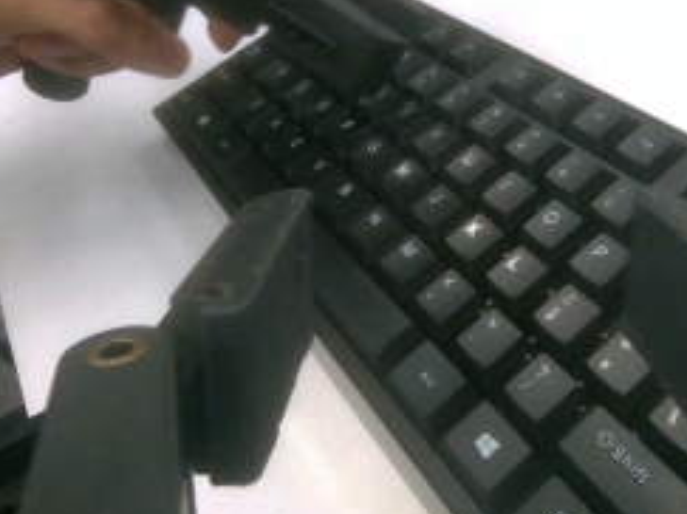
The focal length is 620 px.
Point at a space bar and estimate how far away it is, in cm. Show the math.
Pixel: (360, 306)
Edge pixels: (329, 315), (371, 281)
Apparent size = √((371 − 329)² + (315 − 281)²) = 54 px
Actual size ≈ 1.6 cm
Distance = focal length × actual size / apparent size = 620 × 1.6 / 54 = 18.4 cm
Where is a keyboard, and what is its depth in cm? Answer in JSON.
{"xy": [476, 170], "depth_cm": 20.4}
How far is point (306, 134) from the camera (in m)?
0.246
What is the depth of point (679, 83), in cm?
23.8
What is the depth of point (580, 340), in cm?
15.9
